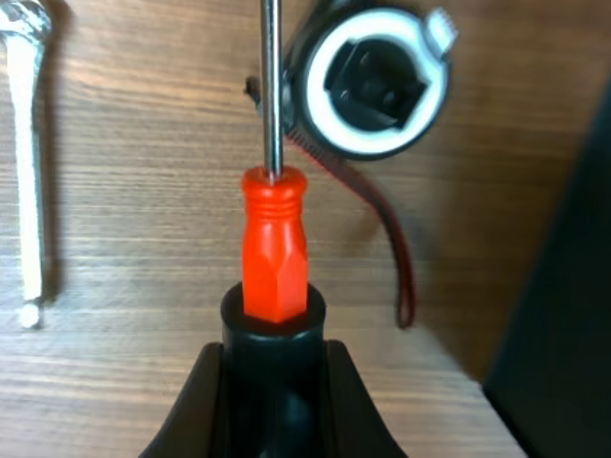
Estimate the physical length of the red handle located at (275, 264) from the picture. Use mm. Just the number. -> 23
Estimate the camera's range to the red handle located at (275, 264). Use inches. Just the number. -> 3.0
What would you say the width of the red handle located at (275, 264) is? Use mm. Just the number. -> 10
